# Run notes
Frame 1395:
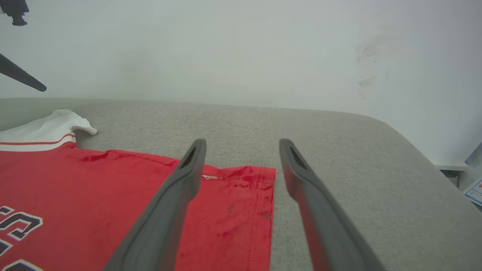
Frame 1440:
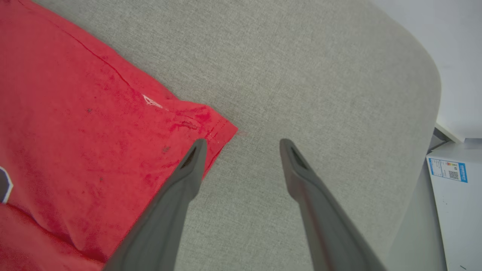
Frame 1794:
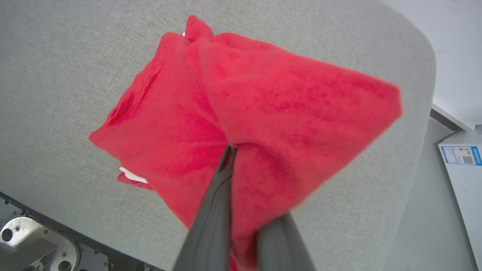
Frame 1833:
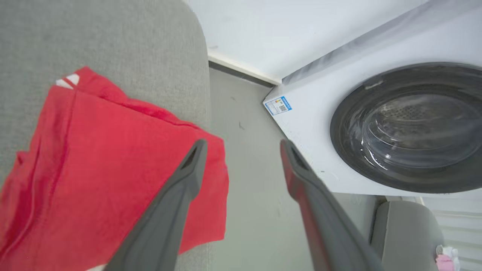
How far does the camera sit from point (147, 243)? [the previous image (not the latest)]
The depth is 21.7 centimeters.
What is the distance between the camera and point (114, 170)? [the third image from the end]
The camera is 16.6 centimeters from point (114, 170).
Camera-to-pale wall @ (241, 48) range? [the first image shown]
The camera is 51.1 centimeters from the pale wall @ (241, 48).
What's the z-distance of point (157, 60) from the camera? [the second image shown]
Roughly 17.4 centimeters from the viewpoint.
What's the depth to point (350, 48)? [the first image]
About 47.8 centimeters from the camera.
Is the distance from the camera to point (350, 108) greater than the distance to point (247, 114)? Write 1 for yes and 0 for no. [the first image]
1
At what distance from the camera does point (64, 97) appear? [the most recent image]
14.4 centimeters or so.
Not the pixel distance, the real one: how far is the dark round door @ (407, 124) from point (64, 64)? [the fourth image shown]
Around 73.0 centimeters.
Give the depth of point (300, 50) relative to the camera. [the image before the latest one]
Looks like 25.5 centimeters.
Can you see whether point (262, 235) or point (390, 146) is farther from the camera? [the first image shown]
Point (390, 146).
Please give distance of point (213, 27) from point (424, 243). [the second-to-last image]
About 93.3 centimeters.
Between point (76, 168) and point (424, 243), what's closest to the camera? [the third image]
Point (76, 168), it seems.
